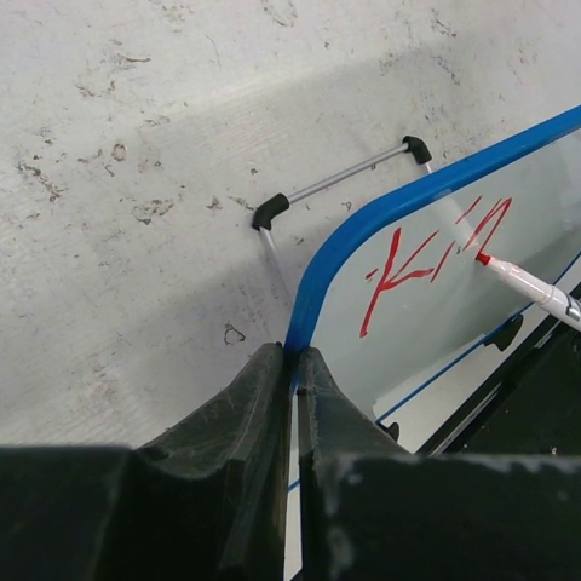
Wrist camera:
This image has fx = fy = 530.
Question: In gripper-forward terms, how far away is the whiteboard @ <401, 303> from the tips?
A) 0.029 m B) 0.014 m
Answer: A)

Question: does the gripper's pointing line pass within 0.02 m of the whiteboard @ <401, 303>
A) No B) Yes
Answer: A)

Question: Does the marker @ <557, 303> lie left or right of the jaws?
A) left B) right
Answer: B)

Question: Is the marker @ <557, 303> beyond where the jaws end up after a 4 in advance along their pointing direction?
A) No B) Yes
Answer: A)

